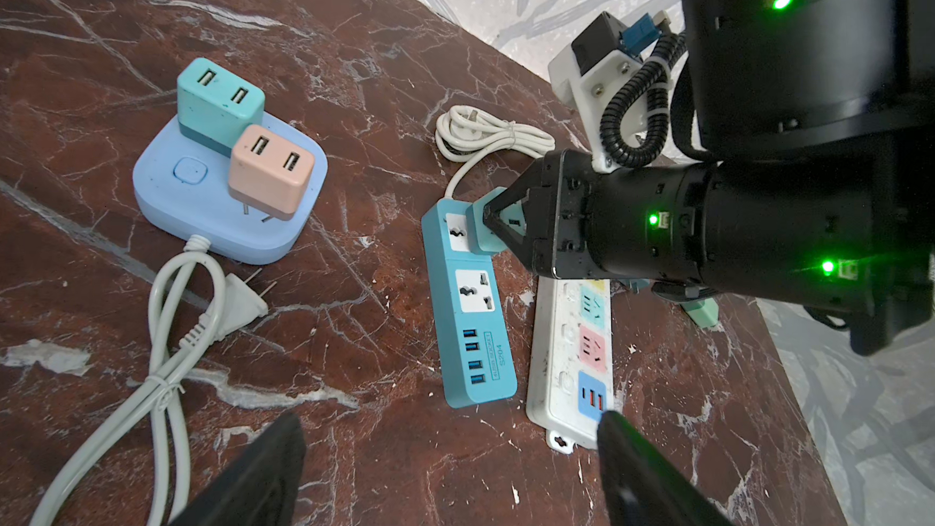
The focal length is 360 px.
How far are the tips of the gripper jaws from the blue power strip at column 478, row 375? 19 centimetres
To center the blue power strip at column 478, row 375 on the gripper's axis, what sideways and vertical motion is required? right 2 centimetres, then down 13 centimetres
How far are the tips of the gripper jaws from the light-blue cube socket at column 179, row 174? 22 centimetres
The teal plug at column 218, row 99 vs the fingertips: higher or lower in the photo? higher
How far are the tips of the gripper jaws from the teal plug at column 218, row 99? 21 centimetres
